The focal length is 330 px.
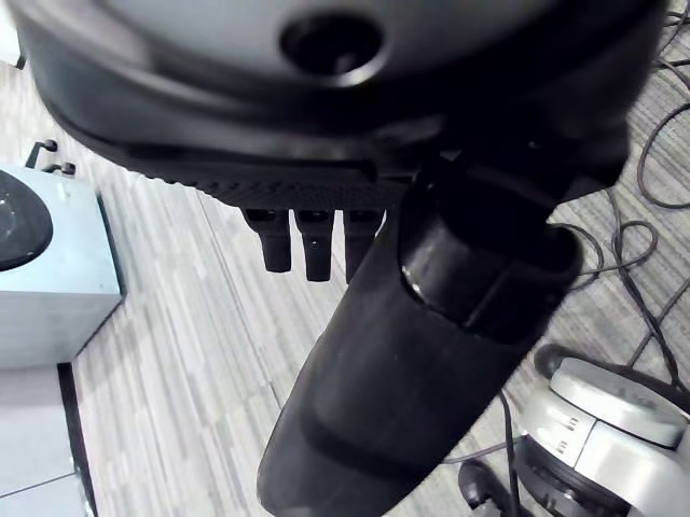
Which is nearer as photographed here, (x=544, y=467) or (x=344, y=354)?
(x=344, y=354)

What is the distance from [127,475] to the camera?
1.10m

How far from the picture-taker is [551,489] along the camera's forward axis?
0.27 meters

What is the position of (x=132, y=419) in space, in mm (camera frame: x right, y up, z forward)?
(-785, -504, 1120)

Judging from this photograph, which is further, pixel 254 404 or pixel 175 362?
pixel 175 362

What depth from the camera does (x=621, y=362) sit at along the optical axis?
19.38 inches

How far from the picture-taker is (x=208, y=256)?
1018 mm

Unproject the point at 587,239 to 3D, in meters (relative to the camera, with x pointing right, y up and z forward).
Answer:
(0.363, 0.053, 0.522)

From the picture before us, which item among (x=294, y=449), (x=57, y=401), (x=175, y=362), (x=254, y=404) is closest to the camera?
(x=294, y=449)

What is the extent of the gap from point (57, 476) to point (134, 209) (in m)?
1.01

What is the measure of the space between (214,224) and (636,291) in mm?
1037

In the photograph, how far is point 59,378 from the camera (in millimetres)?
1327

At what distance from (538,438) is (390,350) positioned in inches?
11.06

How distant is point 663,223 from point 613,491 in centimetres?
41.4

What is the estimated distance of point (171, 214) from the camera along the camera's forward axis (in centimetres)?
113.0

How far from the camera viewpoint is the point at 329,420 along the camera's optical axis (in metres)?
0.08

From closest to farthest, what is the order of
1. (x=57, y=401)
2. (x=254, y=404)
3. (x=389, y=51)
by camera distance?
(x=389, y=51) < (x=254, y=404) < (x=57, y=401)

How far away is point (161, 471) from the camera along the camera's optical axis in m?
1.02

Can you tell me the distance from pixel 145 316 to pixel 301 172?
1.33 metres

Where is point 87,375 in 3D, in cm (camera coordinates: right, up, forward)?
(-108.8, -40.8, 129.8)

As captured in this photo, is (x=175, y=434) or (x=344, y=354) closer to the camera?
(x=344, y=354)

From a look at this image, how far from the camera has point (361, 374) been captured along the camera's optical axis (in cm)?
7.0

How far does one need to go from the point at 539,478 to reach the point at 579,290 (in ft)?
1.15
